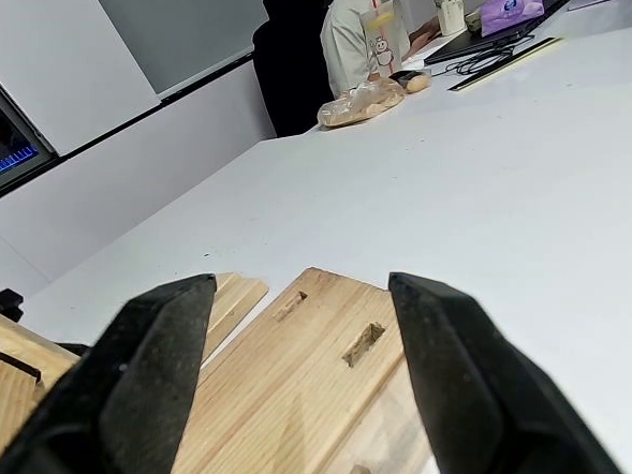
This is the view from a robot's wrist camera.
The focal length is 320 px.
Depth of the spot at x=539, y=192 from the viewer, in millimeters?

The depth is 283 mm.

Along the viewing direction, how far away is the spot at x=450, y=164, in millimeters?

Around 386 mm.

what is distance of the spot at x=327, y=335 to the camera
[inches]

It's 9.0 in away.

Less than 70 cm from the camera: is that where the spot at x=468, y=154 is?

Yes.

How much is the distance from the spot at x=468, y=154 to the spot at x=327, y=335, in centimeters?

Around 28.3 cm.

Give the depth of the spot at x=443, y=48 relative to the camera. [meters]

Roughly 0.813 m.

